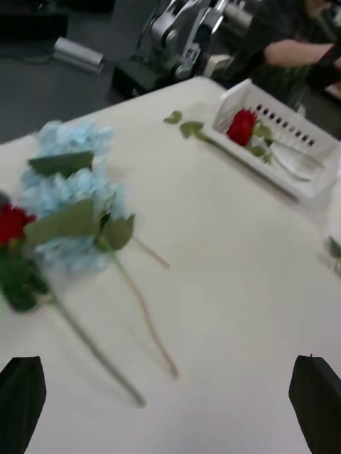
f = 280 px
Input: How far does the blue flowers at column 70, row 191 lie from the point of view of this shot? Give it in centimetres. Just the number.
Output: 36.9
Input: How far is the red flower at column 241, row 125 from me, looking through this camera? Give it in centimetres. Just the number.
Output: 75.3
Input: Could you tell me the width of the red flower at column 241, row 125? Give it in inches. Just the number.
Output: 2.4
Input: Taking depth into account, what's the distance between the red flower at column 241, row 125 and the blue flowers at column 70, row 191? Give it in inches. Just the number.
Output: 21.8
